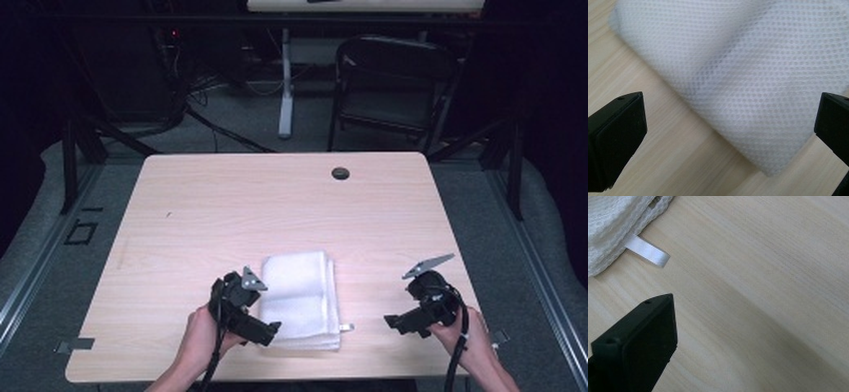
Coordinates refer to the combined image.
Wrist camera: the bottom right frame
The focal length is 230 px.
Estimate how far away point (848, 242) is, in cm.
15.4
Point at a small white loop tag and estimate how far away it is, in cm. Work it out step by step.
Pixel: (647, 252)
Opposite edges: (626, 238), (665, 262)
Apparent span = sqrt((665 - 626)^2 + (262 - 238)^2) = 46 px
Real span: about 3.4 cm
Depth = focal length * real span / apparent span = 230 * 3.4 / 46 = 17.0 cm
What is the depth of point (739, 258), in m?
0.160
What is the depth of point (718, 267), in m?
0.160
